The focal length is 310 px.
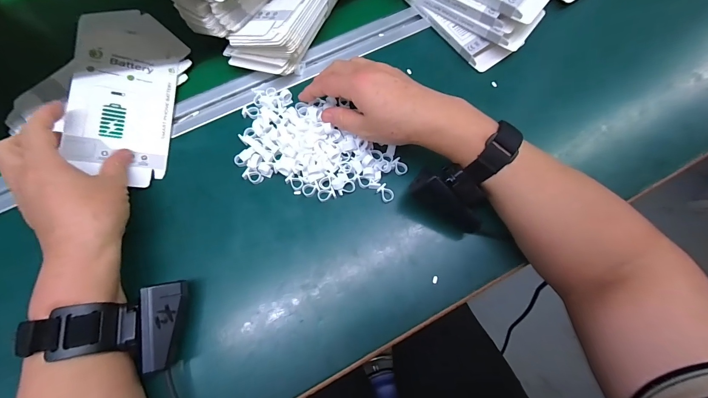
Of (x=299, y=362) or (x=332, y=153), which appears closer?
(x=299, y=362)

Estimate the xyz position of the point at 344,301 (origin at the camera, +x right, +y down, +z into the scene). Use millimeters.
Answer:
(-10, 98, 292)

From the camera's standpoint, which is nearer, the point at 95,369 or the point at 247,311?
the point at 95,369

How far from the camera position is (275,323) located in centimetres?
28.3

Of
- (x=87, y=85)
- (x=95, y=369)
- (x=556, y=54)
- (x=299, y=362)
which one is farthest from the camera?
(x=556, y=54)

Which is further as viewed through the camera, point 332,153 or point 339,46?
point 339,46

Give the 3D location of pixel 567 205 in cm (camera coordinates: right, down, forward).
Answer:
(17.4, 0.5, 24.9)

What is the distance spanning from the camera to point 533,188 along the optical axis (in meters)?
0.25

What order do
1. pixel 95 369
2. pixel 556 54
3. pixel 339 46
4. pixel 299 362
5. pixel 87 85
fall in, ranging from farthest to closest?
pixel 556 54, pixel 339 46, pixel 87 85, pixel 299 362, pixel 95 369

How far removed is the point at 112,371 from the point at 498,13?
48.9cm

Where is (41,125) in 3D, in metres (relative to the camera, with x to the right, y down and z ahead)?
(-0.262, -0.062, 0.256)

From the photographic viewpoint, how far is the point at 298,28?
318 millimetres

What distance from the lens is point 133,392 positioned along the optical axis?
0.779 ft

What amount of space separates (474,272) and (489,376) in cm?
33.5

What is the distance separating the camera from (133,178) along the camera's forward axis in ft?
1.03

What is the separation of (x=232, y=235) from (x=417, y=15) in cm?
35.8

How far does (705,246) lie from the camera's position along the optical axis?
3.856ft

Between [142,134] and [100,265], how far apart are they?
151mm

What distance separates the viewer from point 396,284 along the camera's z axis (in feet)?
0.97

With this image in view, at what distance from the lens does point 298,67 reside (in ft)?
1.17

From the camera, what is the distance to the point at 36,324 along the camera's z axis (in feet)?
0.68

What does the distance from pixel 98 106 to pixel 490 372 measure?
665 millimetres

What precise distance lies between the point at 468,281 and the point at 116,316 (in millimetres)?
308
